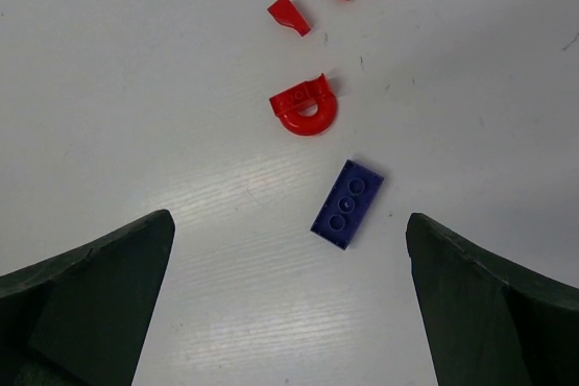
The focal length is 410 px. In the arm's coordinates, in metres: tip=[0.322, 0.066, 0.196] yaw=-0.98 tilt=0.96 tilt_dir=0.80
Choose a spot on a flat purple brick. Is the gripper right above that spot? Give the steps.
Flat purple brick: pixel (347, 202)
Where the gripper would land: (363, 207)
Gap right in the picture ~ -0.012 m
Gap up in the picture ~ 0.003 m
Picture right, in the arm's axes = (cos(yaw), sin(yaw)) = (cos(-0.98), sin(-0.98)) = (0.557, -0.830)
Picture up, in the arm's axes = (-sin(yaw), cos(yaw)) = (0.830, 0.557)
Move = gap right * picture right + gap up * picture up = -0.012 * (0.557, -0.830) + 0.003 * (0.830, 0.557) = (-0.004, 0.012) m
Goal = tip + move = (0.322, 0.066) + (-0.004, 0.012) = (0.318, 0.078) m
Length of the move = sqrt((-0.004)**2 + 0.012**2) = 0.013 m
Lined up (within 0.02 m)? 0.013 < 0.02, so yes
